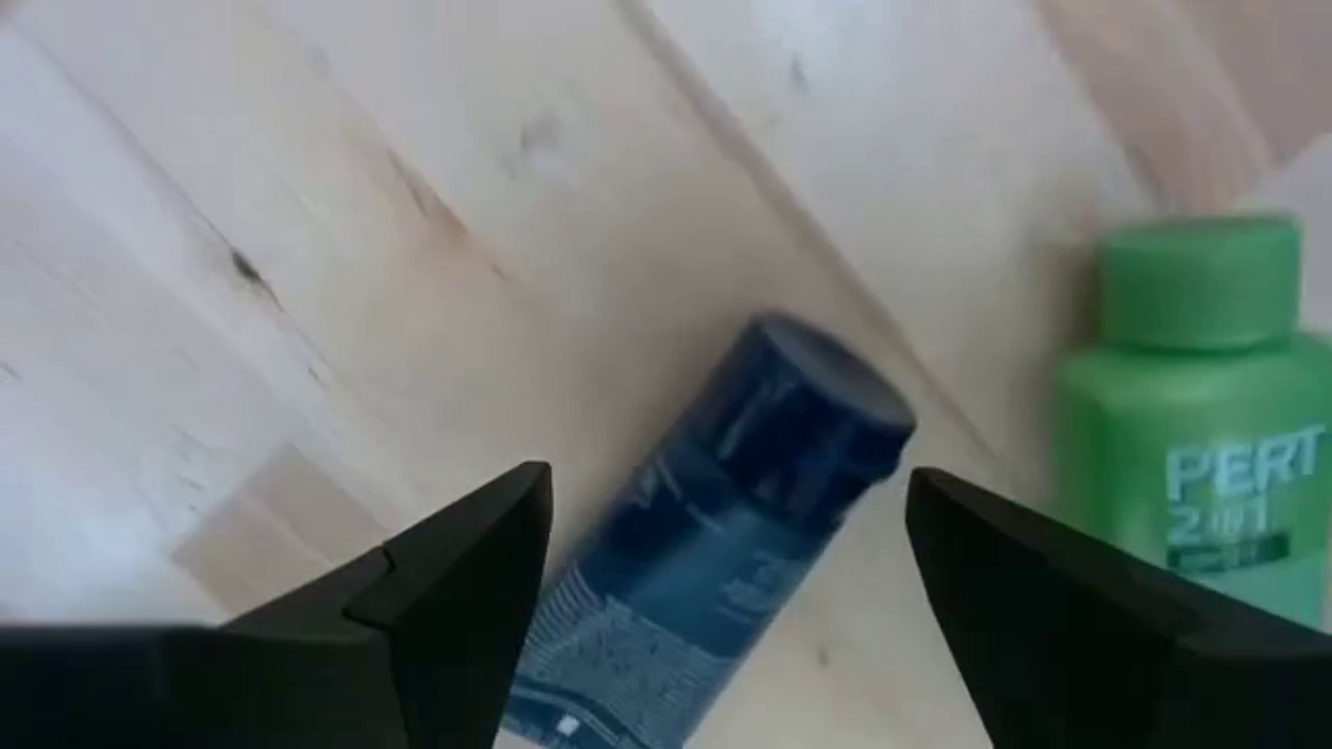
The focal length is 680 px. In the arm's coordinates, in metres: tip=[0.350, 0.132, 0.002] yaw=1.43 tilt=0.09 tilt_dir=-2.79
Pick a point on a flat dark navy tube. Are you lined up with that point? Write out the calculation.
Flat dark navy tube: pixel (708, 519)
Spot straight below the gripper: (735, 494)
Offset right in the picture ≈ -0.004 m
Offset up in the picture ≈ 0.000 m
Picture right, in the arm's axes = (cos(yaw), sin(yaw)) = (cos(1.43), sin(1.43)) = (0.140, 0.990)
Picture up, in the arm's axes = (-sin(yaw), cos(yaw)) = (-0.990, 0.140)
Move = offset right × picture right + offset up × picture up = -0.004 × (0.140, 0.990) + 0.000 × (-0.990, 0.140) = (-0.001, -0.004) m
New position = tip + move = (0.350, 0.132) + (-0.001, -0.004) = (0.349, 0.128) m
Length of the move = √((-0.001)² + (-0.004)²) = 0.004 m
Lined up (within 0.02 m)? 0.004 < 0.02, so yes
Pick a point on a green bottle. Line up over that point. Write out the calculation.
Green bottle: pixel (1195, 406)
Spot straight below the gripper: (735, 494)
Offset right in the picture ≈ 0.062 m
Offset up in the picture ≈ 0.020 m
Picture right, in the arm's axes = (cos(yaw), sin(yaw)) = (cos(1.43), sin(1.43)) = (0.140, 0.990)
Picture up, in the arm's axes = (-sin(yaw), cos(yaw)) = (-0.990, 0.140)
Move = offset right × picture right + offset up × picture up = 0.062 × (0.140, 0.990) + 0.020 × (-0.990, 0.140) = (-0.011, 0.064) m
New position = tip + move = (0.350, 0.132) + (-0.011, 0.064) = (0.339, 0.196) m
Length of the move = √((-0.011)² + 0.064²) = 0.065 m
Already lined up (within 0.02 m)? 0.065 ≥ 0.02, so no
